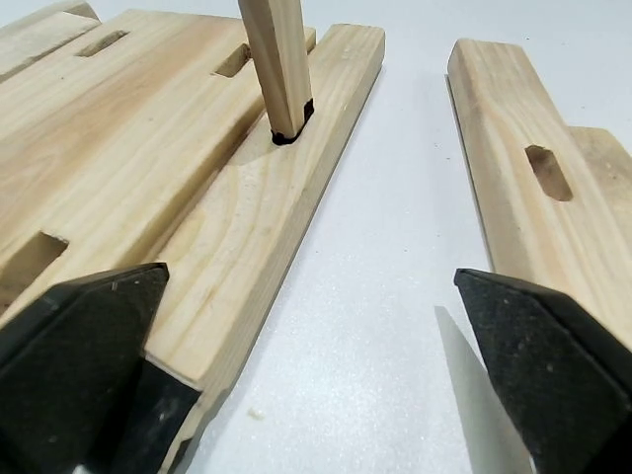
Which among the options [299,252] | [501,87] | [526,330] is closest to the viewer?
[526,330]

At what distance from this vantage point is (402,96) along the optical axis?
0.659ft

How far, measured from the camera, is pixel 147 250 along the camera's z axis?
10.4 cm

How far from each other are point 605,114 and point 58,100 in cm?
31.9

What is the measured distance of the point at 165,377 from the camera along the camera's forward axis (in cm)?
7.8

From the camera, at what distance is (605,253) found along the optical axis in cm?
10.4

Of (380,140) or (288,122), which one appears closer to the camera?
(288,122)

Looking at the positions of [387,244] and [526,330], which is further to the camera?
[387,244]

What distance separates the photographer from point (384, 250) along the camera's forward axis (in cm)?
13.0

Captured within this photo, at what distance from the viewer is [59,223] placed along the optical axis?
0.347 ft

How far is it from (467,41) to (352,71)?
0.091m

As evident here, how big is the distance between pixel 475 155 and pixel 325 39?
0.414ft

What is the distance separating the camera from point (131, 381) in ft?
0.258

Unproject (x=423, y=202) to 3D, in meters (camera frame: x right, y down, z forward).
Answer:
(0.053, -0.025, 0.146)

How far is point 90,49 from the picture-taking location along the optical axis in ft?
0.626

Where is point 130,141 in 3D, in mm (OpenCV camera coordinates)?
(-80, -49, 131)

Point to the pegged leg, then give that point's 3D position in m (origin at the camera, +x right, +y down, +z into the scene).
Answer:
[287, 207], at (-0.010, -0.018, 0.114)

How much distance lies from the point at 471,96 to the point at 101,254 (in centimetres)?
19.4
